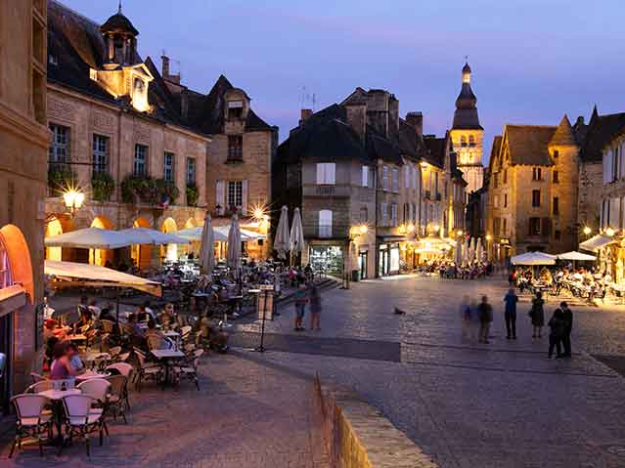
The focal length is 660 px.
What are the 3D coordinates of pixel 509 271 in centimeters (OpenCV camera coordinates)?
(1534, 290, 5179)

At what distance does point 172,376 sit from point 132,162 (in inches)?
675

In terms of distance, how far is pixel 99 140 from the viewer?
85.4 feet

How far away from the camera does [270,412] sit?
10468mm

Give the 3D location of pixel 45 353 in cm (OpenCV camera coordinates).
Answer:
(-531, 237, 1319)

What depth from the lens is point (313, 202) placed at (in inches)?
1581

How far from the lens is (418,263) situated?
53.8m

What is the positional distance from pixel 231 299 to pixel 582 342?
413 inches

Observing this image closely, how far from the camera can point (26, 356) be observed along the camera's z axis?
10177 mm

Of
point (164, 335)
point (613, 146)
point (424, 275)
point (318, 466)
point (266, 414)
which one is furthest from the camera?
point (424, 275)

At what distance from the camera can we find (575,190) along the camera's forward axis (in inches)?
2189

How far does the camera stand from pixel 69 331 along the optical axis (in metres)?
14.4

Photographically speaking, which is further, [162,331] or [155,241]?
[155,241]

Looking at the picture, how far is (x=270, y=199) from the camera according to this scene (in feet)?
133

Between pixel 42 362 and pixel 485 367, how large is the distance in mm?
9396

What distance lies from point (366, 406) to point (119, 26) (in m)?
24.5

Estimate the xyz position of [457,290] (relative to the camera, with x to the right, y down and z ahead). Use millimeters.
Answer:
(7630, 2989, 34974)

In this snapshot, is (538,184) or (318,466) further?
(538,184)

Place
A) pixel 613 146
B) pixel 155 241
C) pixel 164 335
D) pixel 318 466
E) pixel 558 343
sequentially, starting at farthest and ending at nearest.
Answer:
pixel 613 146 → pixel 155 241 → pixel 558 343 → pixel 164 335 → pixel 318 466

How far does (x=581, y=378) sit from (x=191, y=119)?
31.3 m

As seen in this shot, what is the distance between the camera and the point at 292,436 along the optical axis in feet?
30.5

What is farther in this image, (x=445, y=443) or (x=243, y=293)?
(x=243, y=293)

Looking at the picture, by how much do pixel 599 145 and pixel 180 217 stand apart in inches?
1470
